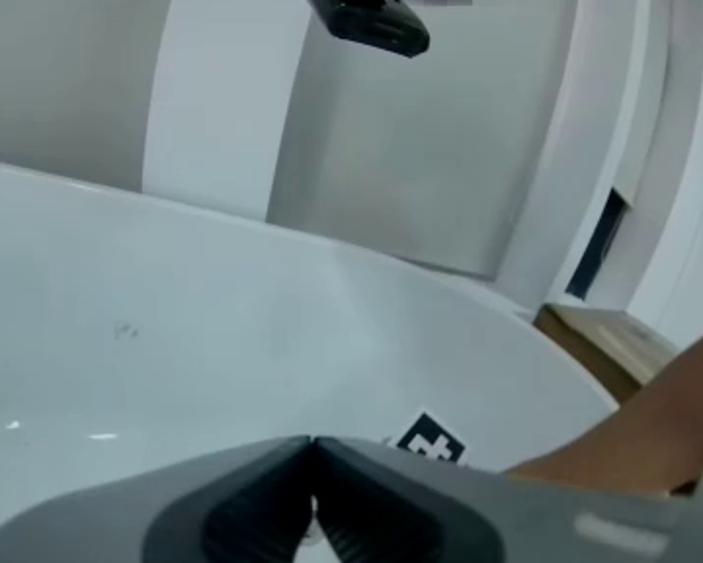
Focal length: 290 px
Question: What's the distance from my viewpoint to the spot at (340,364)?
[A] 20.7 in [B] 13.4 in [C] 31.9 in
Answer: A

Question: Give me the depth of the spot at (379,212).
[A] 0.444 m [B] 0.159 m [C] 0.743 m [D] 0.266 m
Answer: C

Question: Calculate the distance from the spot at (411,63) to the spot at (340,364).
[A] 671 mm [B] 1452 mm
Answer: A

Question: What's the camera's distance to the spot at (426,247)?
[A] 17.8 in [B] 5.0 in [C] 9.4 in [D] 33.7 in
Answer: D

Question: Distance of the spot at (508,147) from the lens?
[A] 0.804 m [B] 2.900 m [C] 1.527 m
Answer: A

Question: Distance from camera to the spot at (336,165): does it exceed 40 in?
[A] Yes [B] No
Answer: B

